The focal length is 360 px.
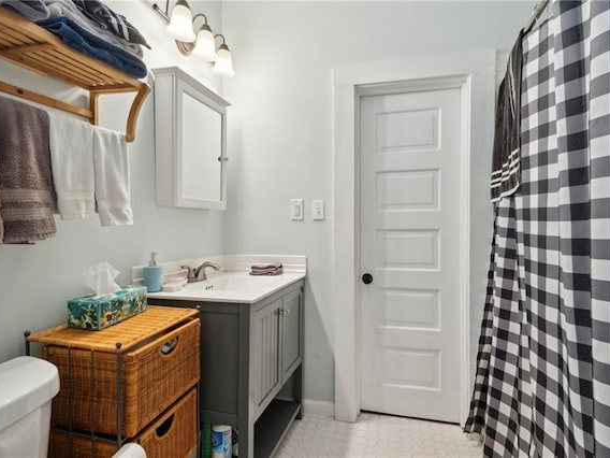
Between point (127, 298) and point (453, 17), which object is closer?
point (127, 298)

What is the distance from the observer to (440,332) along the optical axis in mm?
2051

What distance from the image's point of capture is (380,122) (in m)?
2.13

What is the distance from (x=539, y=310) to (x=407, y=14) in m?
1.73

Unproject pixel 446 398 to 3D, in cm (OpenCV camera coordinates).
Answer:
(82, 98, 206)

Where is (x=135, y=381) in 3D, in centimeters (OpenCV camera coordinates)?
(-49, 44, 104)

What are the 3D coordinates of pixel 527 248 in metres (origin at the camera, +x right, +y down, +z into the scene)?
(0.81, 0.07, 1.27)

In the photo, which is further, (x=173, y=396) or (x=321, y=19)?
(x=321, y=19)

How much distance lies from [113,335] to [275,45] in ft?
6.17

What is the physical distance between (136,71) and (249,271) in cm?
130

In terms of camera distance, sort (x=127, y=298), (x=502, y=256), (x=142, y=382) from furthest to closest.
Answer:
(x=502, y=256), (x=127, y=298), (x=142, y=382)

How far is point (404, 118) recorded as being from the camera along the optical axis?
82.0 inches

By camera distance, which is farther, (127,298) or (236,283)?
(236,283)

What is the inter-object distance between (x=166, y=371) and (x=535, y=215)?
4.48 ft

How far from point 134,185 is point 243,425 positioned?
1109 mm

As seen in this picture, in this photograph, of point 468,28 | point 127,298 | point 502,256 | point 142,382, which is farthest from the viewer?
point 468,28

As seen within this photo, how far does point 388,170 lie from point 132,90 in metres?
1.38

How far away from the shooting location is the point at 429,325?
207cm

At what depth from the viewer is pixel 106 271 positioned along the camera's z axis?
1261 millimetres

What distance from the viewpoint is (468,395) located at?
1.96m

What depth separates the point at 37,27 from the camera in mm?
934

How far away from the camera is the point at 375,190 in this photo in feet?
6.98

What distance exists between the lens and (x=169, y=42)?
1799 mm
